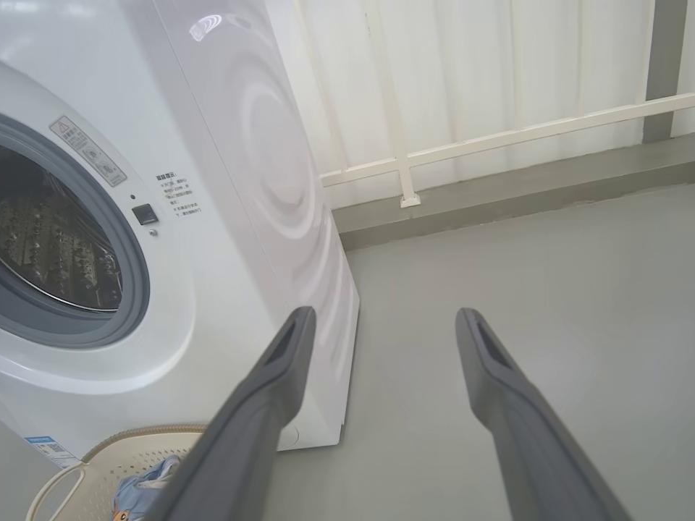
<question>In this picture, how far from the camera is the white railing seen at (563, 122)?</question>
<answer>1159 millimetres.</answer>
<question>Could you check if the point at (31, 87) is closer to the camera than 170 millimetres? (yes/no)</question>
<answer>No.</answer>
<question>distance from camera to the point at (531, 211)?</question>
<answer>1155 millimetres.</answer>
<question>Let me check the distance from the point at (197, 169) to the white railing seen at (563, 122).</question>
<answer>1225 millimetres.</answer>
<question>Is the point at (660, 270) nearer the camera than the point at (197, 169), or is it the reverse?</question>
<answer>The point at (197, 169).</answer>
